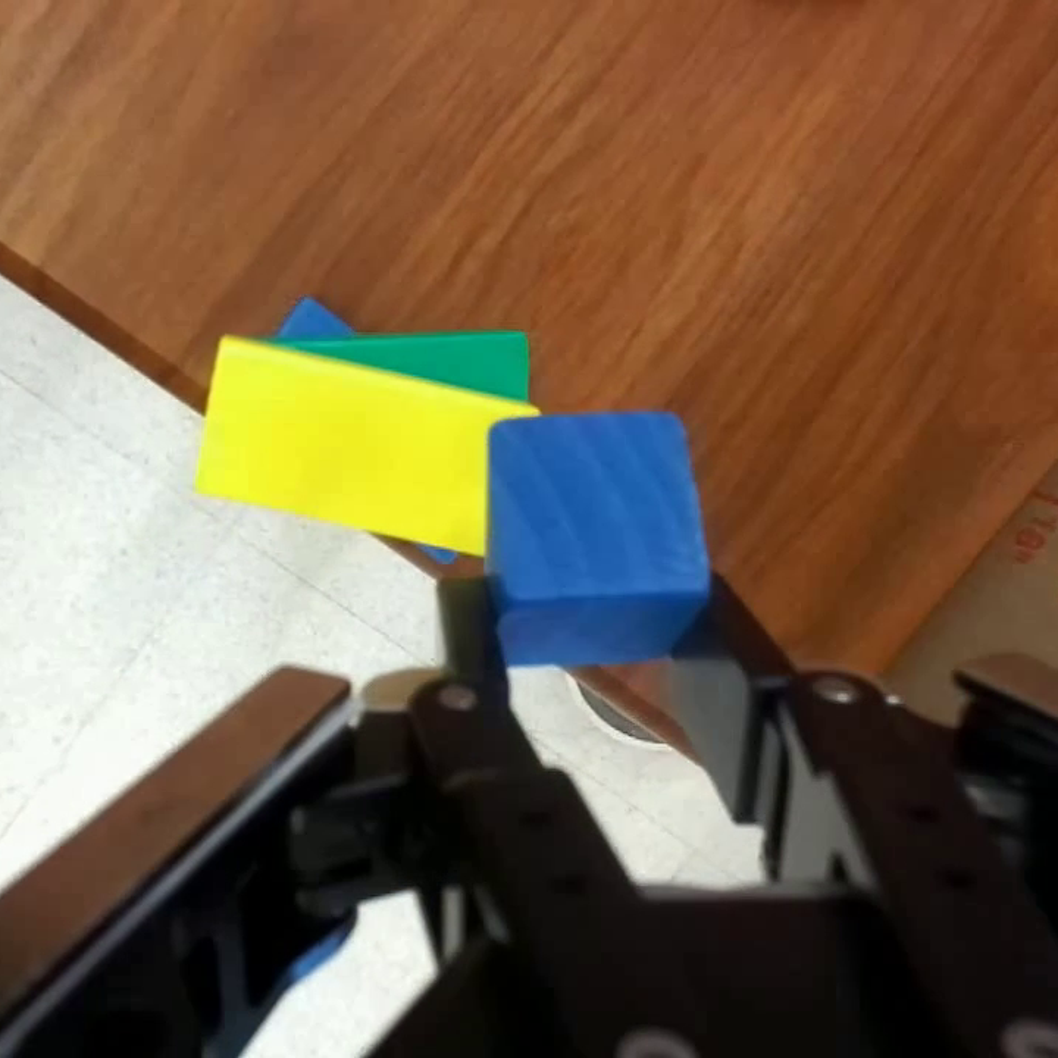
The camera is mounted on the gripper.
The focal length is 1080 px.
How much jaw opening does the blue block at 598,570 require?

3.2 cm wide.

The blue block at 598,570 or the green block at 462,357, which one's closer?

It's the blue block.

